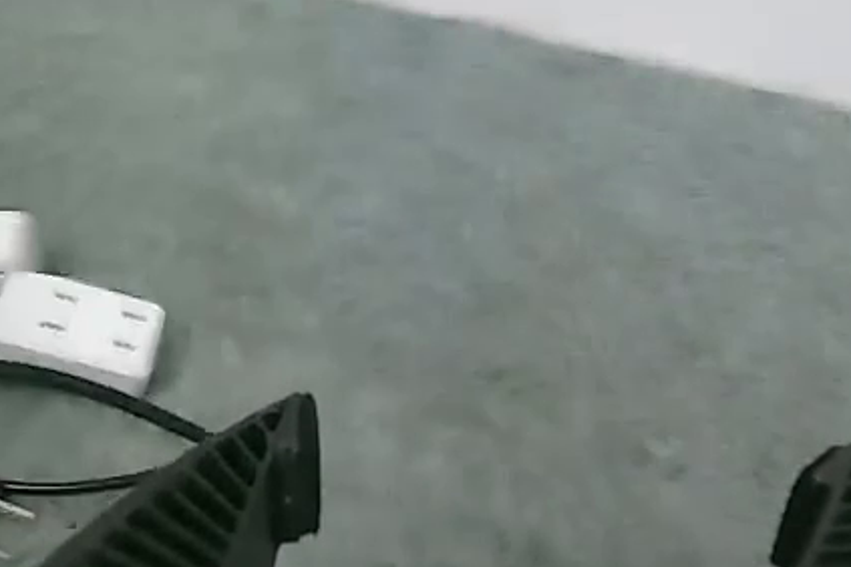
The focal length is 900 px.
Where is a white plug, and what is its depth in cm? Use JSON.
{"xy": [73, 328], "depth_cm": 29.1}
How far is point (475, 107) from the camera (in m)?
0.41
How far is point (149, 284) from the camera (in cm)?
31.3
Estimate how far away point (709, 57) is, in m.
0.49
